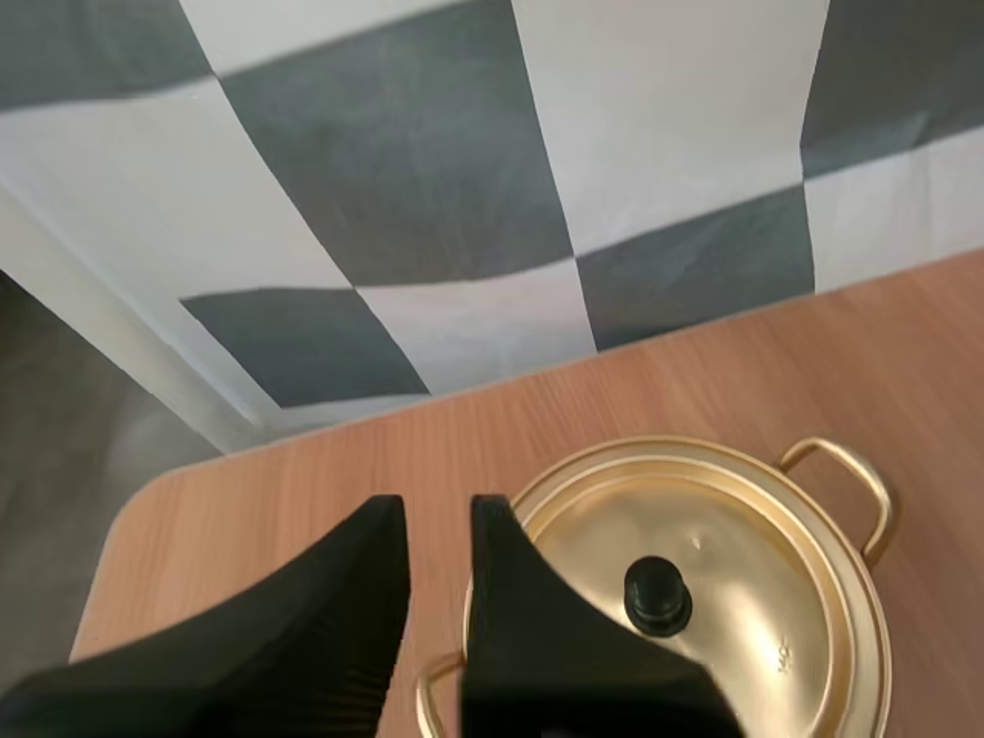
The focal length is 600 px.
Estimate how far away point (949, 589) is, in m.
0.288
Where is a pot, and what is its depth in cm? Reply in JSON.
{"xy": [774, 606], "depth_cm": 24.1}
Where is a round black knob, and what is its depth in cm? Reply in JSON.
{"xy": [657, 595], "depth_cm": 23.0}
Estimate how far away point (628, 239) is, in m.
0.390
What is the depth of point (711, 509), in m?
0.278
